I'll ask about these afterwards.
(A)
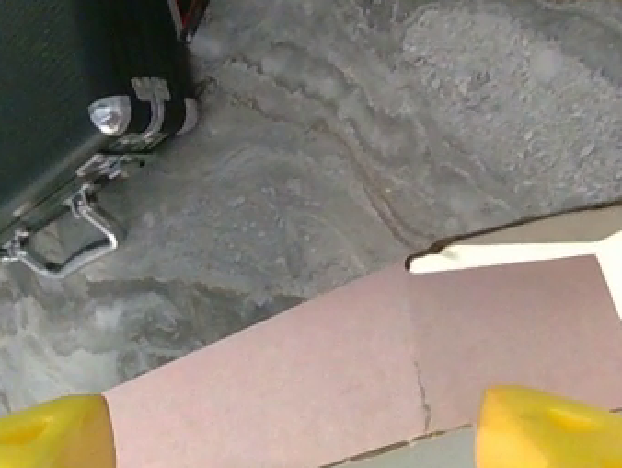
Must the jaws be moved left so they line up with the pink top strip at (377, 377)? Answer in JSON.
{"answer": false}
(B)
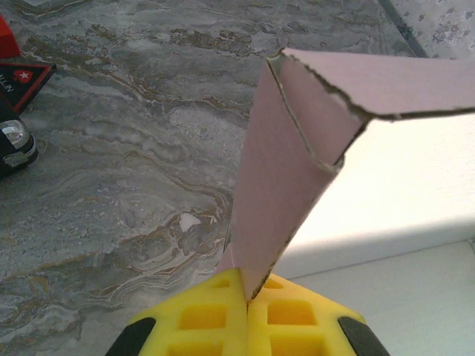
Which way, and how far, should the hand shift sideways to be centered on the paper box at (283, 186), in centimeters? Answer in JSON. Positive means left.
{"left_cm": -0.7}
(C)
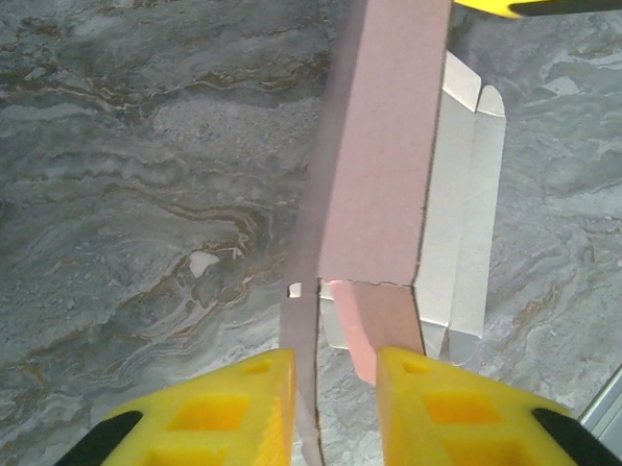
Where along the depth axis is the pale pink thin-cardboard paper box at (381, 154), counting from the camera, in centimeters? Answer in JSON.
{"answer_cm": 9.8}
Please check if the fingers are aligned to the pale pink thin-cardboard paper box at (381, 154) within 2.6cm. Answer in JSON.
{"answer": false}
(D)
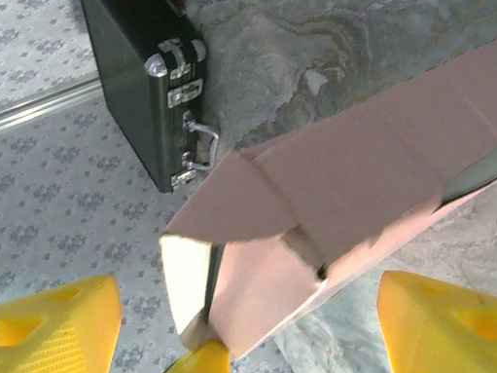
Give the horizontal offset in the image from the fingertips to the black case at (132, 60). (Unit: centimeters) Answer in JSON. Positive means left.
{"left_cm": 11.6}
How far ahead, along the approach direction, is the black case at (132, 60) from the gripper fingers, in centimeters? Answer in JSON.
{"answer_cm": 32.2}
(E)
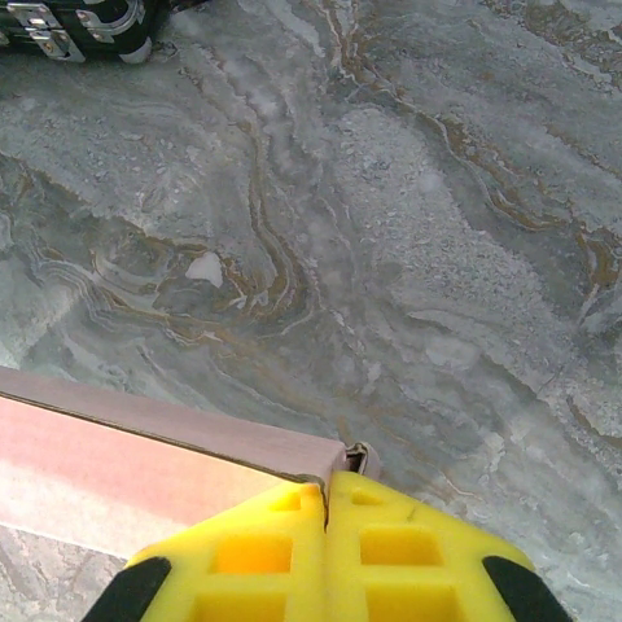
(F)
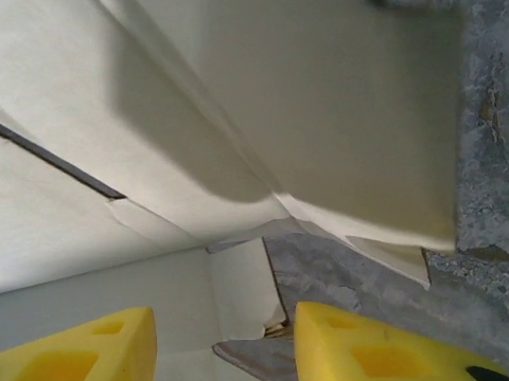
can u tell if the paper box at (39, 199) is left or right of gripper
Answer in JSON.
{"answer": "left"}
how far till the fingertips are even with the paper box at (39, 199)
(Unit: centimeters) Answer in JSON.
{"answer_cm": 1.3}
